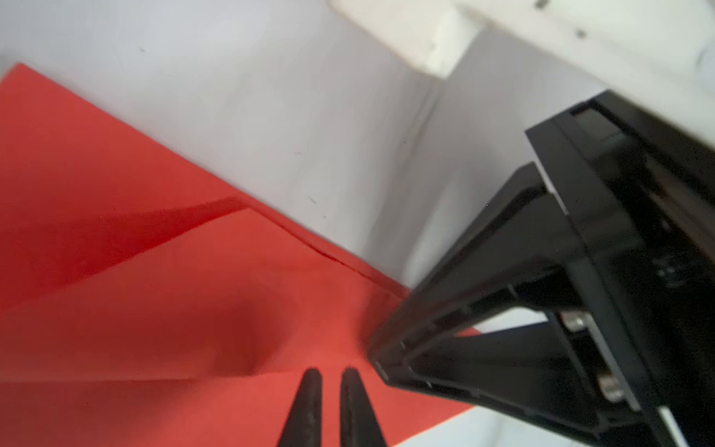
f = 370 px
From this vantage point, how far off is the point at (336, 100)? 0.120 meters
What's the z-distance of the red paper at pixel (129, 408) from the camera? 0.111 meters
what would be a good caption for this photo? a creased red sheet lies on a pale surface beside black robot parts.
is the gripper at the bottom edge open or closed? it's slightly open, with a gap showing between the two tips.
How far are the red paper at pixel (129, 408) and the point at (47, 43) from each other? 0.100 meters
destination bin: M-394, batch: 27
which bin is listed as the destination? the destination bin is M-394.
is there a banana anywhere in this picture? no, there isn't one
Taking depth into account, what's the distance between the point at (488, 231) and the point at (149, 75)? 0.106 meters
